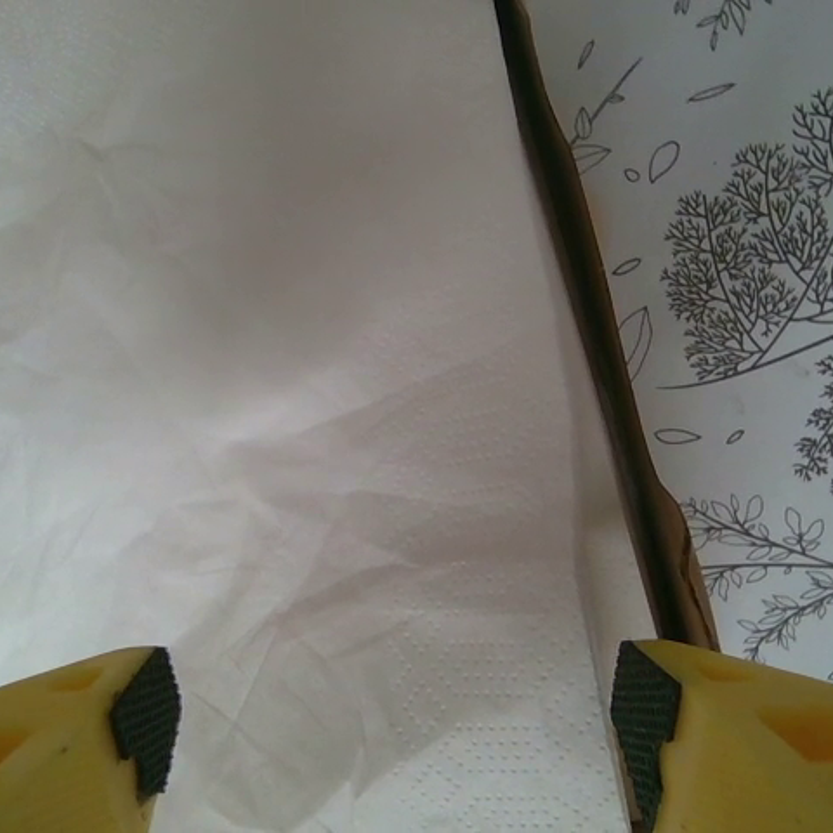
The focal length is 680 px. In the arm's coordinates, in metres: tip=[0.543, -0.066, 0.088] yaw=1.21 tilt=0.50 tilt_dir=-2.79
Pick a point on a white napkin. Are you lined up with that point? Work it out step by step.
White napkin: pixel (200, 377)
Going straight down, the gripper lands at: (429, 631)
Gap right in the picture ≈ -0.046 m
Gap up in the picture ≈ 0.042 m
Picture right, in the arm's axes = (cos(yaw), sin(yaw)) = (cos(1.21), sin(1.21)) = (0.353, 0.936)
Picture up, in the arm's axes = (-sin(yaw), cos(yaw)) = (-0.936, 0.353)
Move = gap right × picture right + gap up × picture up = -0.046 × (0.353, 0.936) + 0.042 × (-0.936, 0.353) = (-0.056, -0.028) m
New position = tip + move = (0.543, -0.066) + (-0.056, -0.028) = (0.487, -0.094) m
Distance to move = √((-0.056)² + (-0.028)²) = 0.063 m
Lined up (within 0.02 m)? 0.063 ≥ 0.02, so no
